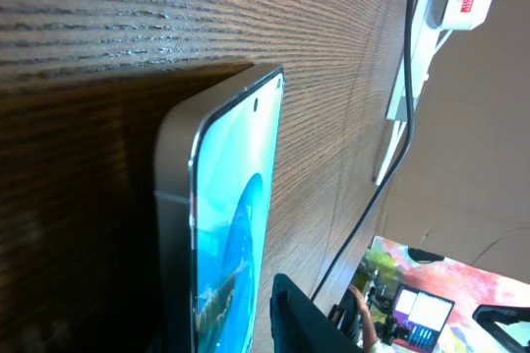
1. Relative to the gripper's current aim, how far over and up or down is the phone? (Unit: inches) Round it.
0 in to the left and 2 in up
